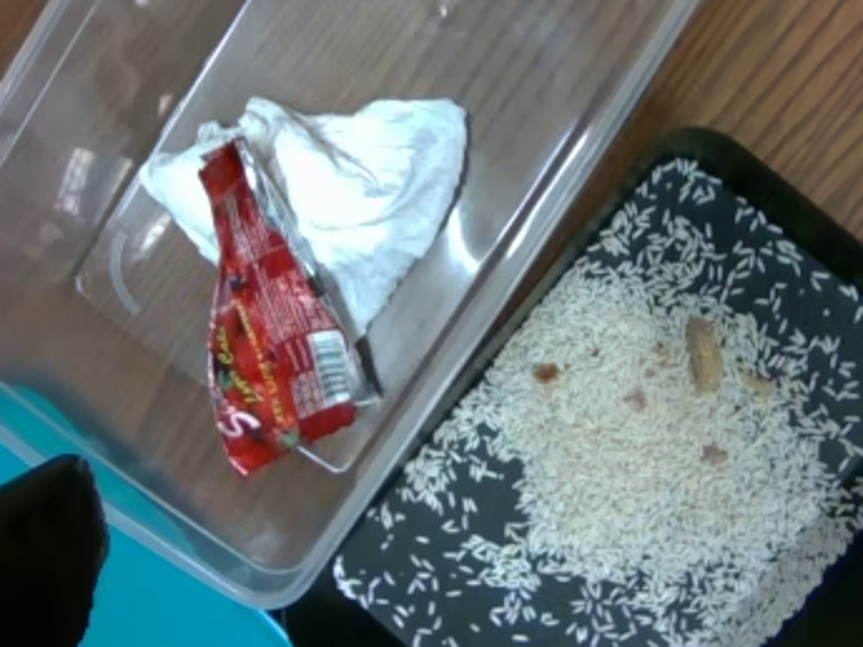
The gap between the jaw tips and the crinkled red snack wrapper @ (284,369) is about 26.7 cm.
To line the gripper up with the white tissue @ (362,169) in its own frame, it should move 5.5 cm left and 5.9 cm down.
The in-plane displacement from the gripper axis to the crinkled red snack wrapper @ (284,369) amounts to 8.7 cm left and 13.6 cm down.
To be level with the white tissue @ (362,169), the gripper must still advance 25.0 cm.
